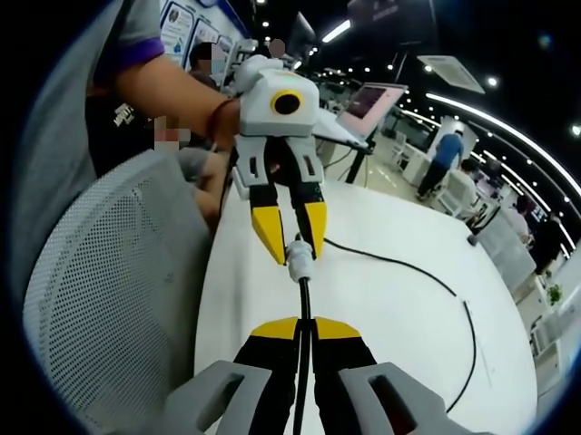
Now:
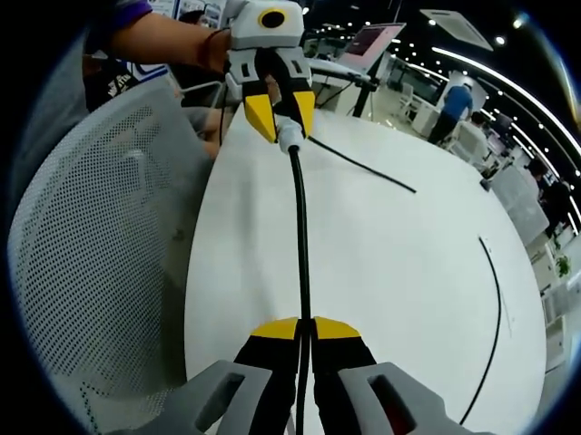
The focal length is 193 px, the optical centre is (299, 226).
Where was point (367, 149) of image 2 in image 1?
[360, 225]
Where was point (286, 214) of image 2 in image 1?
[283, 304]
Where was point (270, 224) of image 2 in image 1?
[268, 314]
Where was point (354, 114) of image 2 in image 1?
[349, 175]
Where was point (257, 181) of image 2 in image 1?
[256, 267]
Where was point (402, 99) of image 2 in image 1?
[395, 148]
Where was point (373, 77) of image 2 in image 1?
[370, 143]
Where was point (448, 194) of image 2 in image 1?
[435, 262]
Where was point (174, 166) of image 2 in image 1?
[177, 246]
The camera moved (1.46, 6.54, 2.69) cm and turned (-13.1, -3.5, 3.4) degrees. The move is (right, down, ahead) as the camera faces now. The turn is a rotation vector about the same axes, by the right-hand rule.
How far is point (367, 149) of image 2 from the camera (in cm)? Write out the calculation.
In image 1: (360, 225)
Lens distortion: too large to triangulate
Depth ≈ 40.9 cm
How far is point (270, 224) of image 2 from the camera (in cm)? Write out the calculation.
In image 1: (268, 314)
Lens distortion: too large to triangulate
Depth ≈ 23.2 cm
